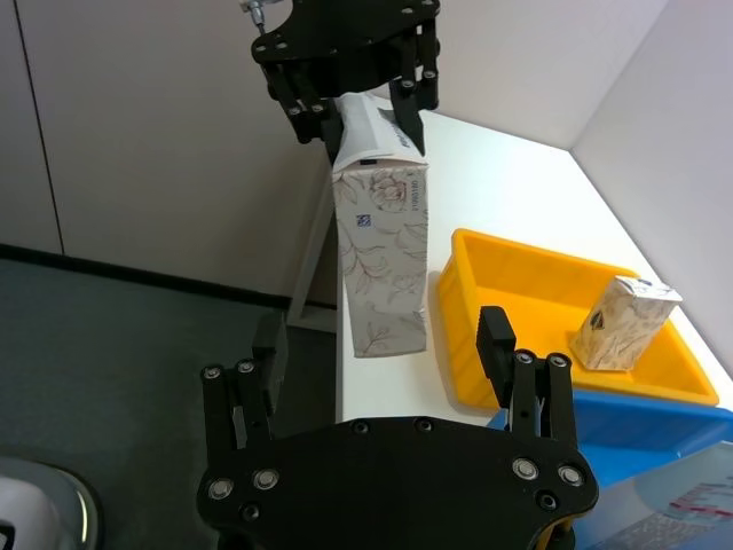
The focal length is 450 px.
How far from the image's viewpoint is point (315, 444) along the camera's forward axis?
0.115 m

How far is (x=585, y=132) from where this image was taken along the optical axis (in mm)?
936

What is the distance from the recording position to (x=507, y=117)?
94.4 centimetres

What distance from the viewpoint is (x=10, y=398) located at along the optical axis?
0.945 metres

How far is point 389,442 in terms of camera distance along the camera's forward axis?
11.4 cm

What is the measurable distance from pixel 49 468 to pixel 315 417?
0.547m

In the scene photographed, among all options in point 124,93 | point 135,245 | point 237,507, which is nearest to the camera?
point 237,507

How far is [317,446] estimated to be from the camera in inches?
4.50

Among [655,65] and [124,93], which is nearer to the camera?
[655,65]

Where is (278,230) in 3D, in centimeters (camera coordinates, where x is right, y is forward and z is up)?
(-22.1, 111.5, 10.5)

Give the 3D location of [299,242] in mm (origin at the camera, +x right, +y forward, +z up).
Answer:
(-174, 1140, 78)

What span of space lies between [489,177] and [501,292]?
0.987ft

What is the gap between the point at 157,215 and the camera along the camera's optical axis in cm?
107.5

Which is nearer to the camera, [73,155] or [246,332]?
[73,155]

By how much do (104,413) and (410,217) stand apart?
40.86 inches

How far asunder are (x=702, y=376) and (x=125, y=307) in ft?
3.966

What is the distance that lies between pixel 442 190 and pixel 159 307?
85.5cm

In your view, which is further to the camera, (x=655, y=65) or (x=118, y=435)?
(x=118, y=435)

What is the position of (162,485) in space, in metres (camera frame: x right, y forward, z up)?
(-0.412, 0.891, -0.423)

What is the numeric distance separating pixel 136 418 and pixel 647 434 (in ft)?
3.145

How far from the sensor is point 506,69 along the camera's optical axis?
2.869 feet

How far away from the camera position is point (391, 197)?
0.165 meters

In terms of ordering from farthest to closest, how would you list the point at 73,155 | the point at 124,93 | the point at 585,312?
the point at 73,155
the point at 124,93
the point at 585,312
